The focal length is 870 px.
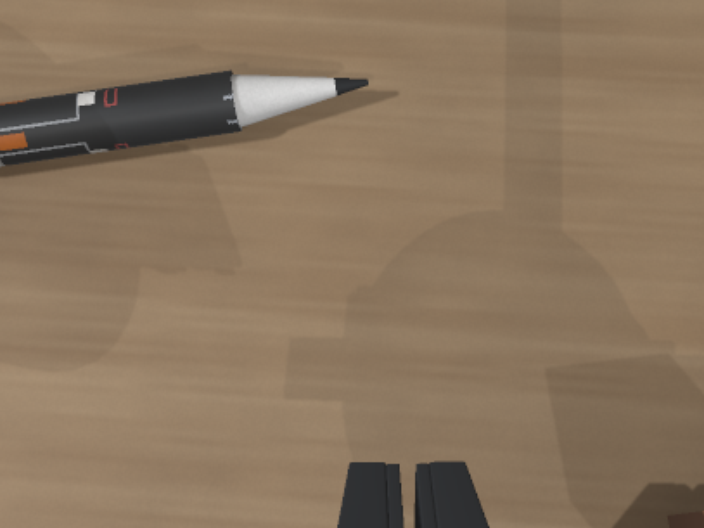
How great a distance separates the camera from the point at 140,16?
0.886ft

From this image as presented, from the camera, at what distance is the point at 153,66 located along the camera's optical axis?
26.4 cm

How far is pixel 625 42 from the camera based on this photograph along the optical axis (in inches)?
10.28

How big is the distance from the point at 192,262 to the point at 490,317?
84 mm

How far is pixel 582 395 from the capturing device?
0.751ft

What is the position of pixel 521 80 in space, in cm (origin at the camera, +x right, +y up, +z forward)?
(5.1, 5.5, 25.8)

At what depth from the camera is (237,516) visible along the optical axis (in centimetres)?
22.2

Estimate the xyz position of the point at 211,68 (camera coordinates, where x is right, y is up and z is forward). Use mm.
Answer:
(-43, 59, 263)

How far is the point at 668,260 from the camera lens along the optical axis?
239 mm

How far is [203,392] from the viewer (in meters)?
0.233

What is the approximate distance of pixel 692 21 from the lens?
0.263 metres
